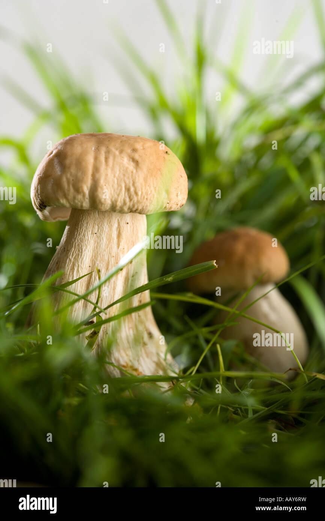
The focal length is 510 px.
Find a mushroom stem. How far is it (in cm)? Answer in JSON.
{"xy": [104, 256], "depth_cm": 26.5}
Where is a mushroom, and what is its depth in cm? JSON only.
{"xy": [109, 233], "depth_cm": 26.5}
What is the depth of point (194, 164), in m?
0.456
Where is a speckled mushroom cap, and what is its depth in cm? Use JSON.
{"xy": [107, 176], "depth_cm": 23.1}
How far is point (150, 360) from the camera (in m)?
0.270
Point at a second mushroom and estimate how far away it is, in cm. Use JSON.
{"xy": [270, 303], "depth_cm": 37.7}
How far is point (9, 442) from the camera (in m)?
0.183
